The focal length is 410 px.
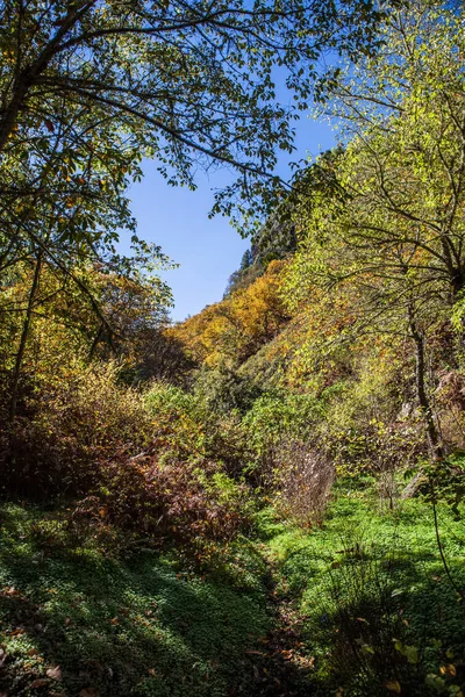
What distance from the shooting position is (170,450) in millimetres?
9180

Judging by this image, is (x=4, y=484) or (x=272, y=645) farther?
(x=4, y=484)

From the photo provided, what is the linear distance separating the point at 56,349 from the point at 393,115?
787 cm

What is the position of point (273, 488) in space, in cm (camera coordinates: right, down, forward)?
(98, 333, 971)

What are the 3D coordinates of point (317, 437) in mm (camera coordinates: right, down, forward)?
(2118, 2204, 10133)

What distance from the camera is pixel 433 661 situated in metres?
3.19

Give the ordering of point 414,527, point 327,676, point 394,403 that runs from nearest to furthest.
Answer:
point 327,676 → point 414,527 → point 394,403

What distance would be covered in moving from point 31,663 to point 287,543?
4.46 meters

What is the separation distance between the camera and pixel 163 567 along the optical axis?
5309 mm

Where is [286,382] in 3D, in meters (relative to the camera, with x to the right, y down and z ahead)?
(2.38, 1.51, 18.00)

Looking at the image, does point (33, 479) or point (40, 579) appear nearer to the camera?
point (40, 579)

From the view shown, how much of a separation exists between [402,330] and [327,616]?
5391 millimetres

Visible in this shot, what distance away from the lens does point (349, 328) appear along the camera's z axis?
295 inches

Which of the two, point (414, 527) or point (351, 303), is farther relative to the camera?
point (351, 303)

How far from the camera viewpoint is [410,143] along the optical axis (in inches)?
271

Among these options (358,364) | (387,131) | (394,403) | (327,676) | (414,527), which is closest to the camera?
(327,676)

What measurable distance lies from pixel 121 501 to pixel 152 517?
1.84 feet

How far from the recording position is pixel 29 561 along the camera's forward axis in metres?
4.34

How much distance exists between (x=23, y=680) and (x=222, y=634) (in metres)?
2.07

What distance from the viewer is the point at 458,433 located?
844cm

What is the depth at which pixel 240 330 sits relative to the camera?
119 ft

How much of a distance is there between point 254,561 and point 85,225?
5.40 m

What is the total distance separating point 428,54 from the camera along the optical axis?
6.89 meters
